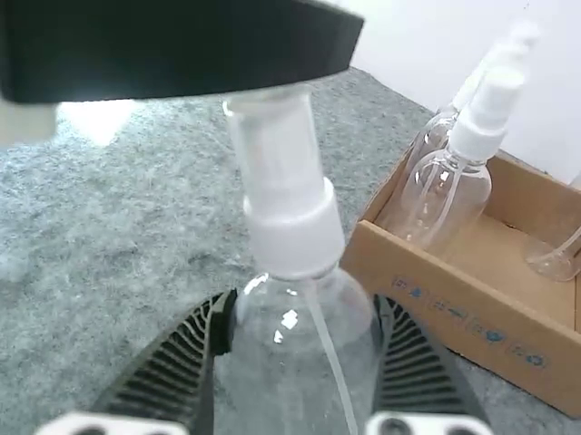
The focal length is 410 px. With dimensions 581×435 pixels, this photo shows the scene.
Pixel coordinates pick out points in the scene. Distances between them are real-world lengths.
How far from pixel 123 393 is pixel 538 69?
473 mm

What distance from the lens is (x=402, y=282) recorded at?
24.1 centimetres

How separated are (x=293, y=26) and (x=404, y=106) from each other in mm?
464

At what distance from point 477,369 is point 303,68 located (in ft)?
0.774

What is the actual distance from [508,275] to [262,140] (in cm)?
29.2

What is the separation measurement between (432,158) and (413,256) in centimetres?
5.5

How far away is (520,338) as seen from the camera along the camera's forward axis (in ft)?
0.711

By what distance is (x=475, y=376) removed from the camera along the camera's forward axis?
246 millimetres

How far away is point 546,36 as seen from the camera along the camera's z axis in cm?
39.9

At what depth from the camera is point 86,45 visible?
0.053 metres

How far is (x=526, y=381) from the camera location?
235 mm

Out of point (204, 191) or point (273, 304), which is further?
point (204, 191)

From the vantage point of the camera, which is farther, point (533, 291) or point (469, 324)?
point (533, 291)

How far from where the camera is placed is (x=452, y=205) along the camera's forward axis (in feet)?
0.710

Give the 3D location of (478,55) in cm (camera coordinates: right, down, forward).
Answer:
(19.6, -17.8, 44.8)

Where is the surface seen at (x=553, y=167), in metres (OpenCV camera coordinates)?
(0.277, -0.056, 0.448)

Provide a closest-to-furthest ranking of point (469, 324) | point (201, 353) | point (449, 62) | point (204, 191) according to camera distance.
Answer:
1. point (201, 353)
2. point (469, 324)
3. point (204, 191)
4. point (449, 62)

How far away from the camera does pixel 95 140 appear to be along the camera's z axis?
325mm

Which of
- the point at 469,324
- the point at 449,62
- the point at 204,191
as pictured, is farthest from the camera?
the point at 449,62

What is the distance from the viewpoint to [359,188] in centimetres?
36.0

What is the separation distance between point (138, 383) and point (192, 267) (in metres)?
0.172

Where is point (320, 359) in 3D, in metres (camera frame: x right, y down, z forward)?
(0.006, 0.038, 0.109)
